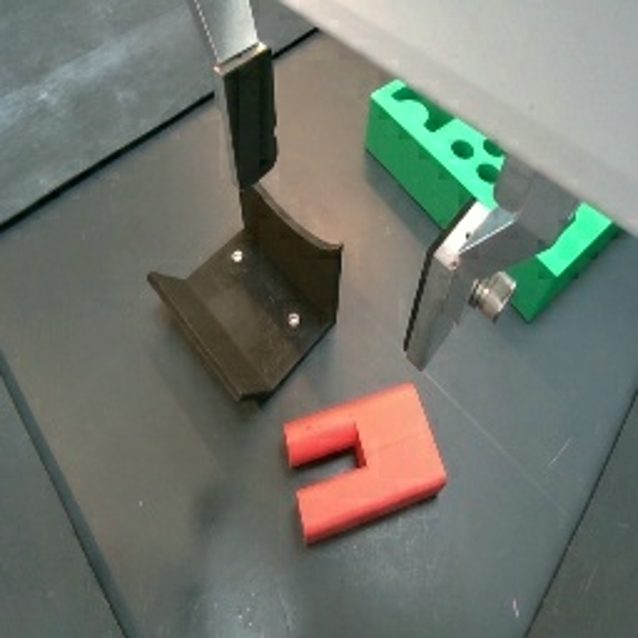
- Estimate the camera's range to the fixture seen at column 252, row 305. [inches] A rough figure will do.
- ~13in
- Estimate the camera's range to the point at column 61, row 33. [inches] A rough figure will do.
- ~16in
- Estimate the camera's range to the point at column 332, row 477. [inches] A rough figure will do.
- ~11in
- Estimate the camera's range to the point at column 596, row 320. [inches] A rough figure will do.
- ~14in
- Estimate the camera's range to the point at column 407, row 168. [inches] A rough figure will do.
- ~16in
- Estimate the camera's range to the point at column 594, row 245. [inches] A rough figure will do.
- ~13in
